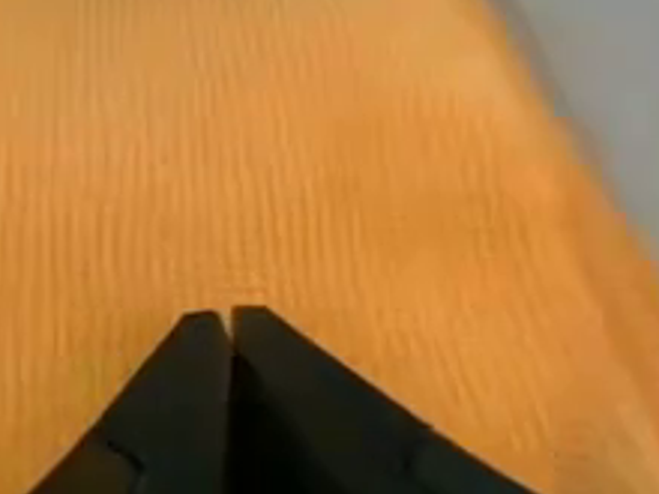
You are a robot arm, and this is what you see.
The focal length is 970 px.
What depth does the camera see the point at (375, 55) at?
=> 162 mm
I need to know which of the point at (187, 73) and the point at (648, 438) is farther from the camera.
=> the point at (187, 73)
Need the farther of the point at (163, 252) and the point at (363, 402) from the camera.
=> the point at (163, 252)
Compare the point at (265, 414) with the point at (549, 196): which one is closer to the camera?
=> the point at (265, 414)
